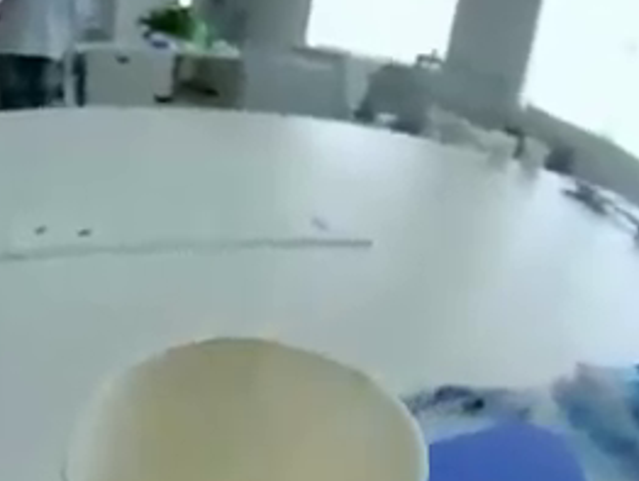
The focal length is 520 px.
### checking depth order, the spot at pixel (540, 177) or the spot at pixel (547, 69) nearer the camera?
The spot at pixel (540, 177)

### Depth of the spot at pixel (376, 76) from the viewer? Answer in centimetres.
Approx. 280 centimeters

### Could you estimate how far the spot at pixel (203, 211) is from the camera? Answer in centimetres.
Approx. 44 centimeters

